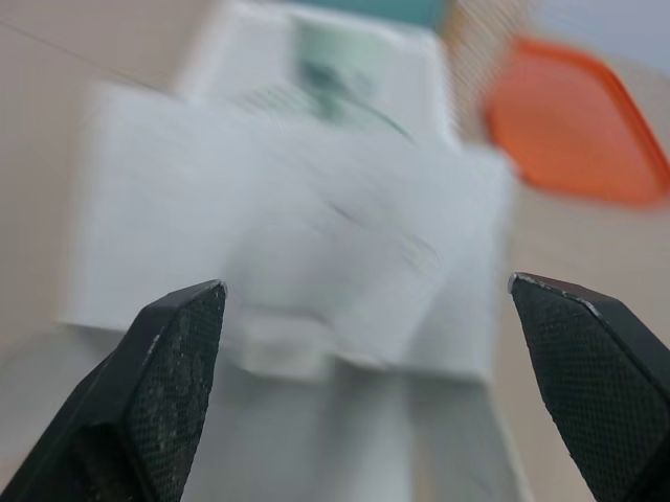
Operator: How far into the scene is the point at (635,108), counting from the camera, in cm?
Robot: 46.4 cm
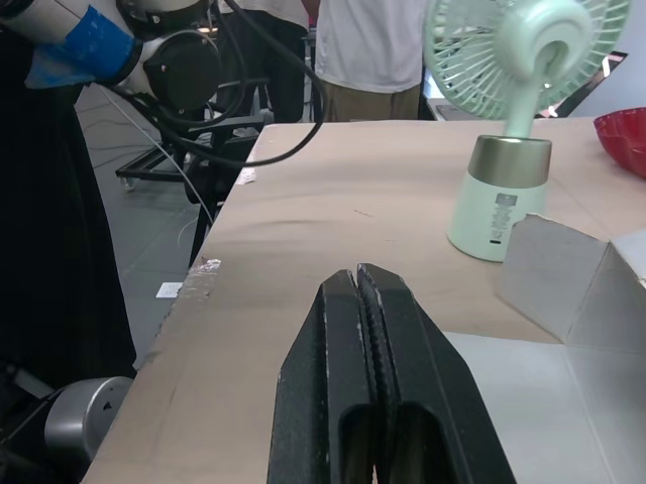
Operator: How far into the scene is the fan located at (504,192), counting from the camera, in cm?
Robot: 31.8 cm
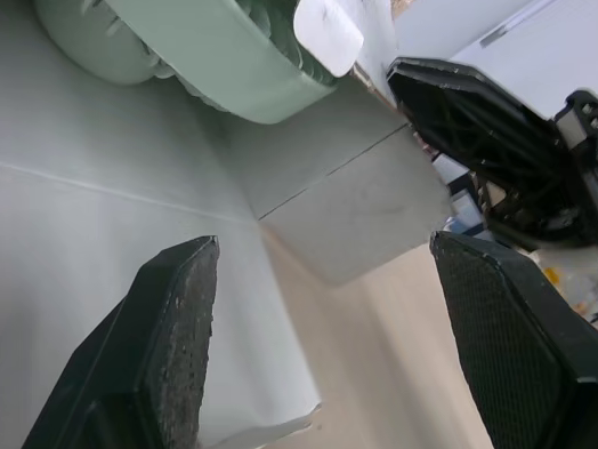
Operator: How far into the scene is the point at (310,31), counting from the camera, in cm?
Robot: 10.5 cm
